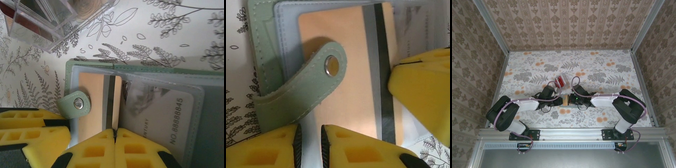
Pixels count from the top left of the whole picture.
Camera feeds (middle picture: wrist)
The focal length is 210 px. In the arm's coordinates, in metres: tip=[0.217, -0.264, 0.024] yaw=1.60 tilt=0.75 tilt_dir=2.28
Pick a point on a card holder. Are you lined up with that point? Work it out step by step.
Card holder: pixel (261, 48)
Spot straight below the gripper: (307, 130)
Offset right in the picture ≈ -0.021 m
Offset up in the picture ≈ 0.040 m
Picture right, in the arm's axes = (cos(yaw), sin(yaw)) = (cos(1.60), sin(1.60)) = (-0.029, 1.000)
Picture up, in the arm's axes = (-sin(yaw), cos(yaw)) = (-1.000, -0.029)
Move = offset right × picture right + offset up × picture up = -0.021 × (-0.029, 1.000) + 0.040 × (-1.000, -0.029) = (-0.039, -0.022) m
Goal = tip + move = (0.217, -0.264) + (-0.039, -0.022) = (0.178, -0.286) m
Length of the move = √((-0.039)² + (-0.022)²) = 0.045 m
Lined up (within 0.02 m)? 0.045 ≥ 0.02, so no
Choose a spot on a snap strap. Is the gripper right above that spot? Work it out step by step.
Snap strap: pixel (317, 73)
Spot straight below the gripper: (307, 130)
Offset right in the picture ≈ 0.001 m
Offset up in the picture ≈ 0.028 m
Picture right, in the arm's axes = (cos(yaw), sin(yaw)) = (cos(1.60), sin(1.60)) = (-0.029, 1.000)
Picture up, in the arm's axes = (-sin(yaw), cos(yaw)) = (-1.000, -0.029)
Move = offset right × picture right + offset up × picture up = 0.001 × (-0.029, 1.000) + 0.028 × (-1.000, -0.029) = (-0.028, 0.000) m
Goal = tip + move = (0.217, -0.264) + (-0.028, 0.000) = (0.189, -0.264) m
Length of the move = √((-0.028)² + 0.000²) = 0.028 m
Lined up (within 0.02 m)? 0.028 ≥ 0.02, so no
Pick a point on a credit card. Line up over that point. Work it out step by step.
Credit card: pixel (349, 37)
Spot straight below the gripper: (307, 130)
Offset right in the picture ≈ 0.024 m
Offset up in the picture ≈ 0.045 m
Picture right, in the arm's axes = (cos(yaw), sin(yaw)) = (cos(1.60), sin(1.60)) = (-0.029, 1.000)
Picture up, in the arm's axes = (-sin(yaw), cos(yaw)) = (-1.000, -0.029)
Move = offset right × picture right + offset up × picture up = 0.024 × (-0.029, 1.000) + 0.045 × (-1.000, -0.029) = (-0.046, 0.023) m
Goal = tip + move = (0.217, -0.264) + (-0.046, 0.023) = (0.171, -0.241) m
Length of the move = √((-0.046)² + 0.023²) = 0.051 m
Lined up before the move (within 0.02 m)? 0.051 ≥ 0.02, so no
